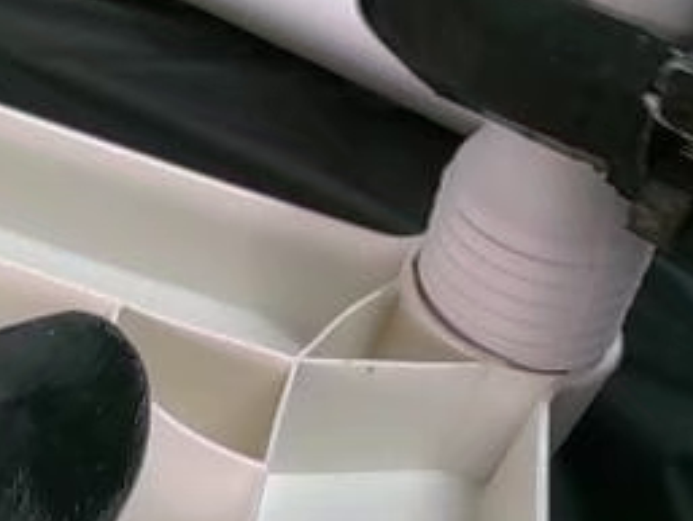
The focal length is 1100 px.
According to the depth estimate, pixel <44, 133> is 9.8 inches from the camera.
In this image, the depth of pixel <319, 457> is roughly 9.0 inches.
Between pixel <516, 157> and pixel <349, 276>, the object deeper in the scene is pixel <349, 276>.
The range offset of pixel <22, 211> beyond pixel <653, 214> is 2.6 inches.
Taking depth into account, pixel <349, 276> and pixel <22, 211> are 3.1 inches apart.
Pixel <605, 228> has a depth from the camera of 8.7 inches.
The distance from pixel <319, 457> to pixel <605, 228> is 3.0 inches.
